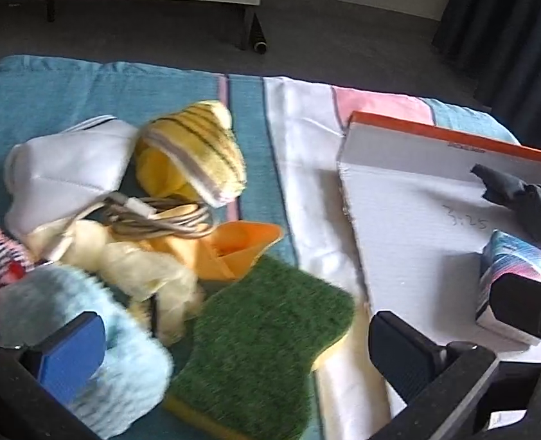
Query: Depth of the spot at (389, 122) from the viewer, in centimetres?
Result: 33.1
Query: What depth does the camera see the spot at (103, 155) at, in centimetres?
Result: 25.6
Query: Which is closer to where the photo was taken from, the spot at (205, 211) or the orange-rimmed cardboard box near (421, 213)?
Result: spot at (205, 211)
Query: How far is the orange-rimmed cardboard box near (421, 213) from the dark sock near (539, 199), in centimetres?
Result: 9.2
Query: Estimate the distance between the camera and the dark sock near (539, 199). Report lengths in centimetres.
Result: 30.8
Query: Camera distance of the spot at (62, 164), in centimetres?
Result: 24.4
